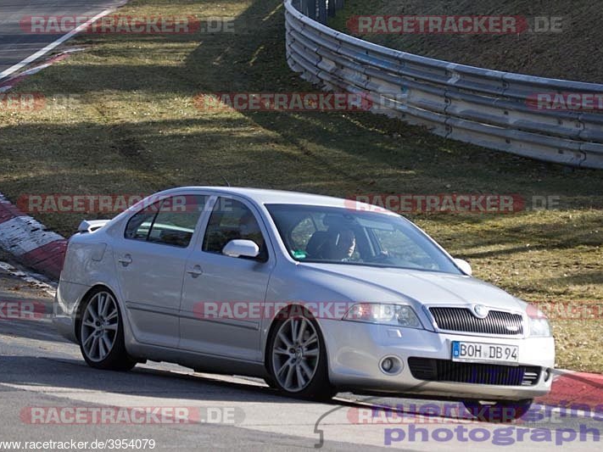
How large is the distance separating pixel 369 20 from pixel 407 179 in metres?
25.2

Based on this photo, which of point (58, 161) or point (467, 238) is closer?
point (467, 238)

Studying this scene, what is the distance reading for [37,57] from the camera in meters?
58.5

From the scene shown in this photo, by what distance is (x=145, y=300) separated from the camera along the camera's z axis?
734 inches

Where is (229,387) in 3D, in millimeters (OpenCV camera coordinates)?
(-526, 1176, 18156)

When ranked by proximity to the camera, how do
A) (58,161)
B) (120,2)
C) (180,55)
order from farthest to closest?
(120,2)
(180,55)
(58,161)

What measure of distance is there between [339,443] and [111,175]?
77.3 ft

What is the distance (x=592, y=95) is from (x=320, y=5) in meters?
27.2

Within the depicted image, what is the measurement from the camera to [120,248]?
19.4m

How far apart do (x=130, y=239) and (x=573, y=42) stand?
24.8m

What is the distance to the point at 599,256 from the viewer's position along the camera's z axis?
27.4 meters

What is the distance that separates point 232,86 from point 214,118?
6.32 meters

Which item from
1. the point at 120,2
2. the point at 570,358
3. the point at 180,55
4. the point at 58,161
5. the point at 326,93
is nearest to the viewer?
the point at 570,358

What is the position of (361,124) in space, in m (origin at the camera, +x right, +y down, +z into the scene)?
(1.03, -1.75, 42.75)

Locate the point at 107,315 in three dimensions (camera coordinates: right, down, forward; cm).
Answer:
(-151, 69, 1936)

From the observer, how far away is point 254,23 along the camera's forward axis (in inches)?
2694

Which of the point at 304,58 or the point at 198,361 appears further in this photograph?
the point at 304,58

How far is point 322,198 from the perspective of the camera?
19.1 meters

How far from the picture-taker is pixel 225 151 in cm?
3975

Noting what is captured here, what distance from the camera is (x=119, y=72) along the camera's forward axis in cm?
5409

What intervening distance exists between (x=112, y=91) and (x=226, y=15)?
22.3m

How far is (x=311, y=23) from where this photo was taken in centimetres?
5047

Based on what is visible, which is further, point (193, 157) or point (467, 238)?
point (193, 157)
